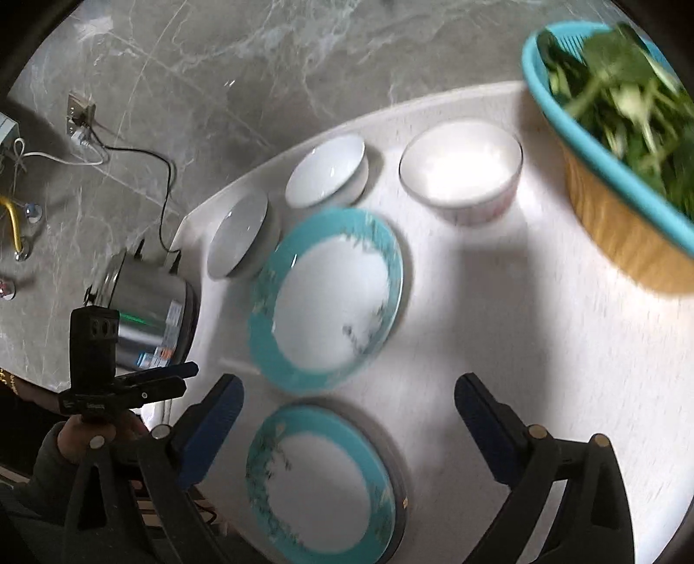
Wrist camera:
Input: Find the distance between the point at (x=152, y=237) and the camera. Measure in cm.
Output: Approximately 58.3 centimeters.
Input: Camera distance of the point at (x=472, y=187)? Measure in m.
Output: Approximately 0.245 meters.
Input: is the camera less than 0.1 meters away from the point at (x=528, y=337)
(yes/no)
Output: No.
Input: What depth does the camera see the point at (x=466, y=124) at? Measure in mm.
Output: Approximately 215 millimeters.
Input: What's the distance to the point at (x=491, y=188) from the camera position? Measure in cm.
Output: Approximately 22.7 centimeters.
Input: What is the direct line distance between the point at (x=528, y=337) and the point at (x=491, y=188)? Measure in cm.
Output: Approximately 15.2 centimeters.
